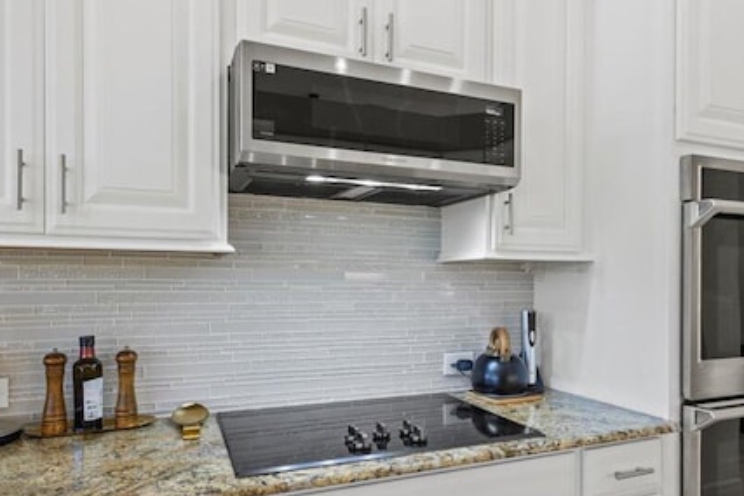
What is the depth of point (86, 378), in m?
1.527
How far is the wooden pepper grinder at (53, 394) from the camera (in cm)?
150.5
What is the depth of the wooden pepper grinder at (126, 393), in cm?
158.9
